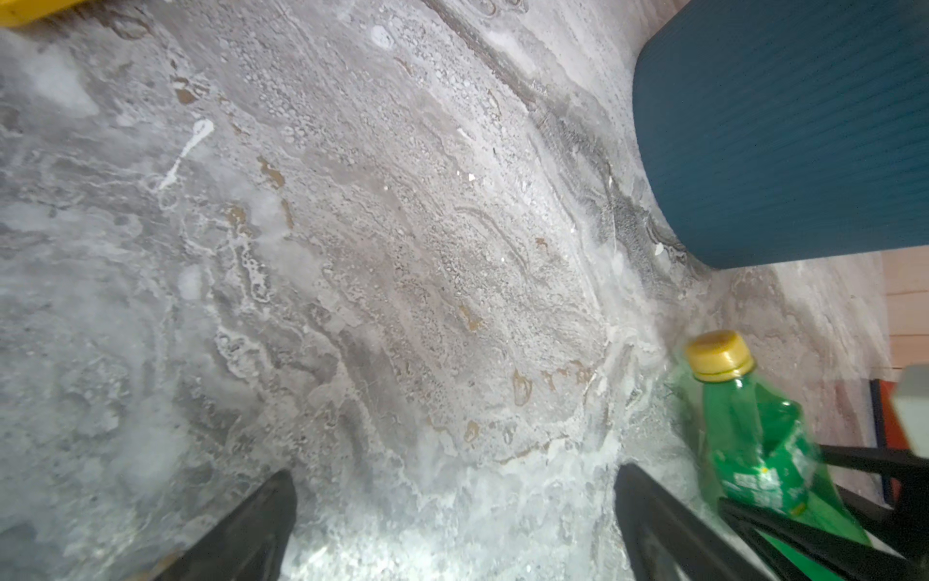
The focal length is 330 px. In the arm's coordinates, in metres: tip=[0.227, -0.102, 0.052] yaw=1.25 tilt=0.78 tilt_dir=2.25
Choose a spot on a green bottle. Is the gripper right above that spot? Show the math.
Green bottle: at (762, 463)
Going straight down, the gripper lands at: (401, 451)
Gap right in the image ≈ 0.197 m
Gap up in the image ≈ -0.021 m
Image right, in the arm's axes = (cos(yaw), sin(yaw)) = (cos(1.25), sin(1.25)) = (0.315, 0.949)
Image up, in the arm's axes = (-sin(yaw), cos(yaw)) = (-0.949, 0.315)
Move = gap right × image right + gap up × image up = 0.197 × (0.315, 0.949) + (-0.021) × (-0.949, 0.315) = (0.082, 0.180) m
Target = tip + move = (0.227, -0.102) + (0.082, 0.180) = (0.309, 0.078) m
Length of the move = √(0.082² + 0.180²) = 0.198 m
Lined up (within 0.02 m)? 0.198 ≥ 0.02, so no
